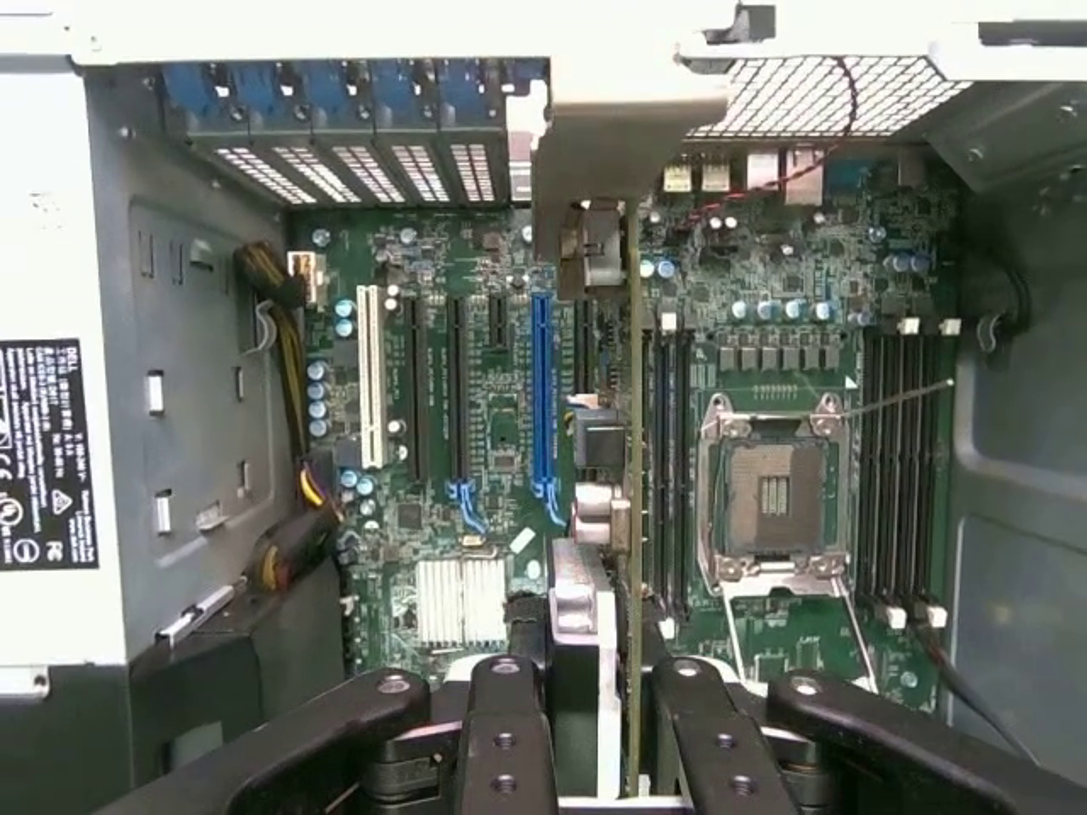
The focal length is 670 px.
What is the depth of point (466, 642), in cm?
33.3
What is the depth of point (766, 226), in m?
0.325
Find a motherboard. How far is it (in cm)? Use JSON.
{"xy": [454, 372], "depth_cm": 32.2}
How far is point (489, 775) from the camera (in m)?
0.076
